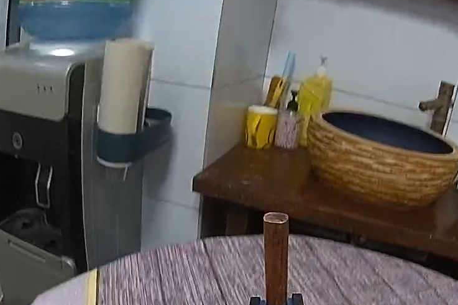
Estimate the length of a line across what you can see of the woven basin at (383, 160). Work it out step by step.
True span ≈ 34.2 cm
Edges: (308, 140), (454, 182)
Apparent span = sqrt((454 - 308)^2 + (182 - 140)^2) = 152 px
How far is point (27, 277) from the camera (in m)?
0.77
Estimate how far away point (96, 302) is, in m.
0.42
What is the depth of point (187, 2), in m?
0.73
